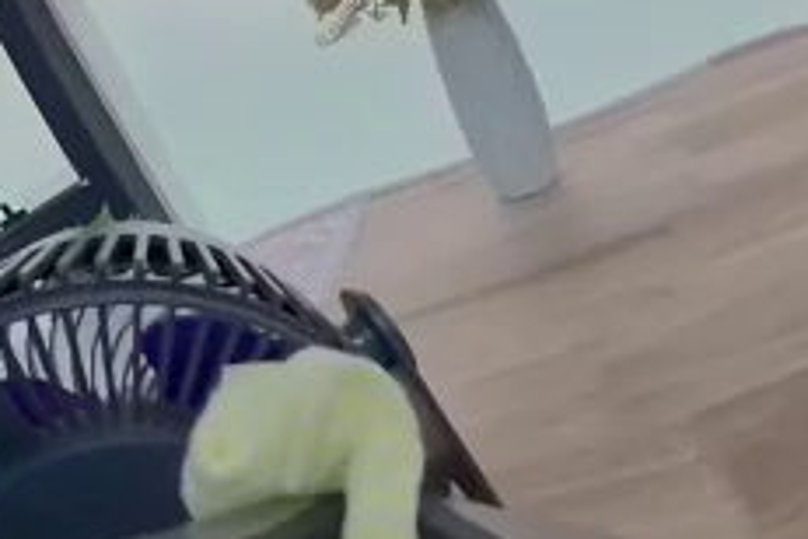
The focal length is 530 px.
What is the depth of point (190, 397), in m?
0.107
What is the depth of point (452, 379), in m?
0.293
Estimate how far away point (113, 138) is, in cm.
109.3
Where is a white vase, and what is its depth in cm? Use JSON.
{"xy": [494, 99], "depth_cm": 42.1}
